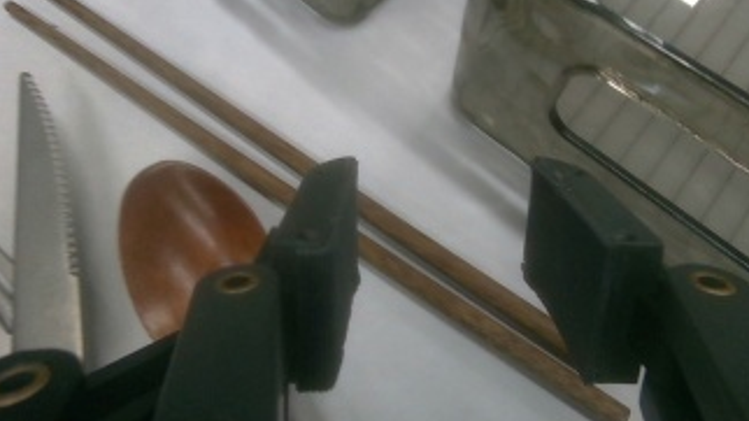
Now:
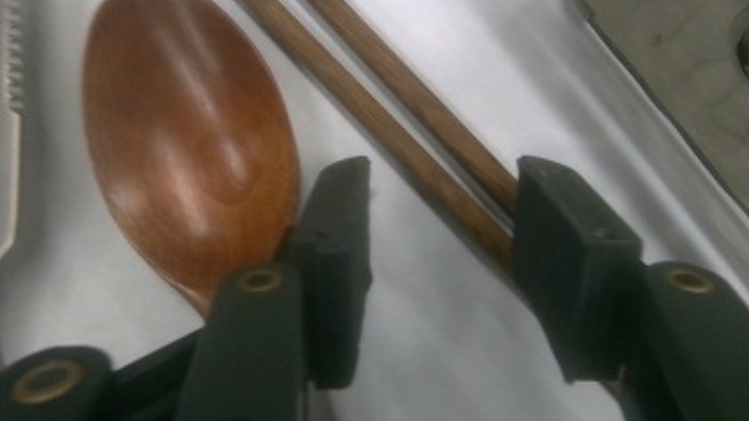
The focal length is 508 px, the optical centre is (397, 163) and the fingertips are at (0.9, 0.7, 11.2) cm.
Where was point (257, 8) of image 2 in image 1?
[234, 165]
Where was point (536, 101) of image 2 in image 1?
[449, 187]
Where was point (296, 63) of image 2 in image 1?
[269, 199]
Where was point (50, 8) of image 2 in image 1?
[89, 200]
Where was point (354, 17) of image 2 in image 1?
[305, 157]
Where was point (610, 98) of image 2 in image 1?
[503, 173]
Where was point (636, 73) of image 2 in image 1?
[515, 151]
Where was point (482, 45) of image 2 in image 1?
[401, 156]
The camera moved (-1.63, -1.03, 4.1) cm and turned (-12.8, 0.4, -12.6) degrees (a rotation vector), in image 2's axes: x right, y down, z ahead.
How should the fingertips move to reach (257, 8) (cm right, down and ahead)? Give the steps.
In image 1: (234, 165)
Lens distortion: small
With the camera's turn undone = (234, 165) rotated by (12.8, -0.4, 12.6) degrees = (241, 13)
Shift in x = 241 - 257 = -16 px
Pixels from centre = 241 - 397 = -156 px
Depth = (focal length * move right - pixels from centre * move ahead) / shift = (508 * (-1.63) - (-156) * 4.1) / (-16) = (-828.04 - (-639.6)) / (-16) = -188.44 / (-16) = 11.8 cm
Right of the camera = (x - centre x) * depth / focal length = (257 - 397) * 11.8 / 508 = -3.3 cm
Down from the camera = (y - centre y) * depth / focal length = (8 - 163) * 11.8 / 508 = -3.6 cm
From the fingertips = (right, down, depth) - fingertips = (-3.3, -3.6, 11.8) - (0.9, 0.7, 11.2) = (-4.2, -4.3, 0.6) cm
Would the fingertips close on that exact spot? no
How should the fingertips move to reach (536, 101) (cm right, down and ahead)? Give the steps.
In image 1: (449, 187)
Lens distortion: small
With the camera's turn undone = (449, 187) rotated by (12.8, -0.4, 12.6) degrees = (452, 84)
Shift in x = 452 - 536 = -84 px
Pixels from centre = 452 - 397 = 55 px
Depth = (focal length * move right - pixels from centre * move ahead) / shift = (508 * (-1.63) - 55 * 4.1) / (-84) = (-828.04 - 225.5) / (-84) = -1053.54 / (-84) = 12.5 cm
Right of the camera = (x - centre x) * depth / focal length = (536 - 397) * 12.5 / 508 = 3.4 cm
Down from the camera = (y - centre y) * depth / focal length = (101 - 163) * 12.5 / 508 = -1.5 cm
From the fingertips = (right, down, depth) - fingertips = (3.4, -1.5, 12.5) - (0.9, 0.7, 11.2) = (2.5, -2.2, 1.3) cm
Would the fingertips close on that exact spot? no
